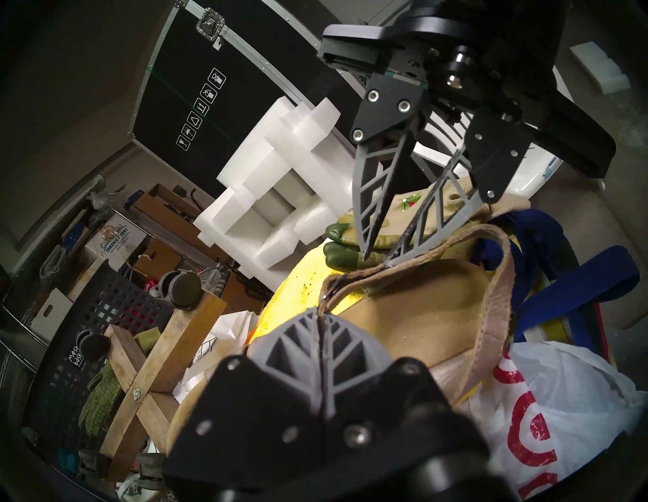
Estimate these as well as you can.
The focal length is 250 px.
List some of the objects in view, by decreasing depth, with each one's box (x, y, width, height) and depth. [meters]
cardboard box: [134, 184, 95, 77]; 2.361 m
cardboard box: [134, 239, 48, 43]; 1.906 m
cardboard box: [85, 214, 62, 56]; 1.750 m
white plastic bag: [173, 311, 86, 92]; 0.408 m
wooden caster dolly: [90, 293, 137, 189]; 0.255 m
green dotted glove: [323, 177, 149, 96]; 0.226 m
blue strap: [472, 209, 91, 104]; 0.178 m

